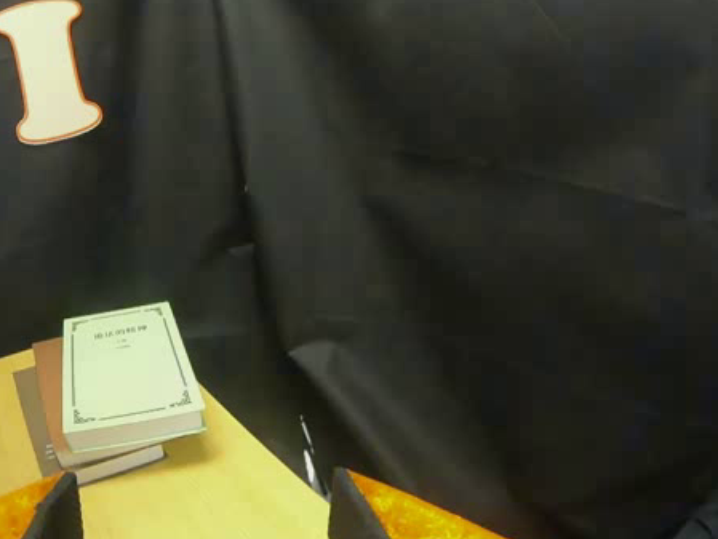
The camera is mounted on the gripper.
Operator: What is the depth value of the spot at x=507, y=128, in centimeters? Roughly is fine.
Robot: 71cm
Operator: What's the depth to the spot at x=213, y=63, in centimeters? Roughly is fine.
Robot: 88cm
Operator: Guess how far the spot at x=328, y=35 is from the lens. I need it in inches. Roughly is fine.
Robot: 32in
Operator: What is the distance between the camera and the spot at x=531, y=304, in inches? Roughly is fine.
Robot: 30in
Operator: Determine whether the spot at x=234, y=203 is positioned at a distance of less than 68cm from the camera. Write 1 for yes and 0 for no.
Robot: 0
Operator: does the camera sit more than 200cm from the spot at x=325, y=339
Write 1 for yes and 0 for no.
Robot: 0
